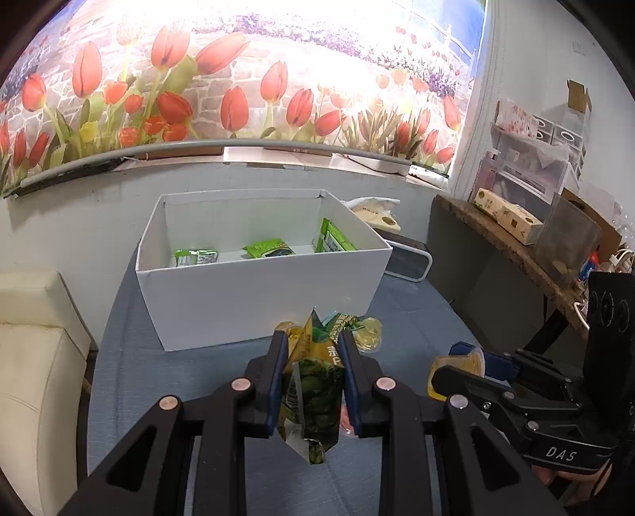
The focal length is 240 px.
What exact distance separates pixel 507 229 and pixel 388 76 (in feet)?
1.90

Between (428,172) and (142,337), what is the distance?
0.93 metres

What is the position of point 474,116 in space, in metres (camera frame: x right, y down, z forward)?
(0.554, -0.545, 0.570)

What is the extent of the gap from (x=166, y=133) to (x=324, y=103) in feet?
1.18

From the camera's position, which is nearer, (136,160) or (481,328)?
(136,160)

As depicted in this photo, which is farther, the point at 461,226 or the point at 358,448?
the point at 461,226

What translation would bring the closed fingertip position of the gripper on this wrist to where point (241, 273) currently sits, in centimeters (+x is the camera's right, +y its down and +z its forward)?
(-6.7, -3.5, 9.2)

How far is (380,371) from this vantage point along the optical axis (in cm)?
9.0

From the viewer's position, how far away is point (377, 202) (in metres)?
0.47

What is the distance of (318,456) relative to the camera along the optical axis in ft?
0.31

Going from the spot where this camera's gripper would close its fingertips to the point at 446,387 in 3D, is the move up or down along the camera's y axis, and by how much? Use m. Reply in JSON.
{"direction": "down", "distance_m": 0.034}

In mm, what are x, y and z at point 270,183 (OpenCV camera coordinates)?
(-102, -217, 553)

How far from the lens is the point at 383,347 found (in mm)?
318

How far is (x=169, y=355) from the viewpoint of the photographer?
243mm

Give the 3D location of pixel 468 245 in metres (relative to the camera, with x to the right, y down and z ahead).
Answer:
(0.728, -0.136, 0.977)

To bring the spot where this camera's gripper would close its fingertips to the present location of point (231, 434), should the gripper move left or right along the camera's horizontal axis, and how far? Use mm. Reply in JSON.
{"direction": "left", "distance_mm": 23}

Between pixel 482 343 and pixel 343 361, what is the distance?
1.54 m

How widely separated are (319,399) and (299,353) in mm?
24

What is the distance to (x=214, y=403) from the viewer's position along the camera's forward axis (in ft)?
0.23

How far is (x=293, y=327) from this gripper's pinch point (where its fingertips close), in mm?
154

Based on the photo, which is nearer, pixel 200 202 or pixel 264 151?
pixel 200 202

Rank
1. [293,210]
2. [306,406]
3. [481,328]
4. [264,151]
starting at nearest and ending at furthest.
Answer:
[306,406], [293,210], [264,151], [481,328]

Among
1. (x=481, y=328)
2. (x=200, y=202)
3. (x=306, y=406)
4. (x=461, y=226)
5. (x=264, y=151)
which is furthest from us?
(x=481, y=328)

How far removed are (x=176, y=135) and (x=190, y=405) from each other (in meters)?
0.52

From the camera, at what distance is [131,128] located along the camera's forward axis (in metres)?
0.33

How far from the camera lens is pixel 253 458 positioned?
17.6 cm

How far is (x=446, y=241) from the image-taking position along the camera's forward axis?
0.90m
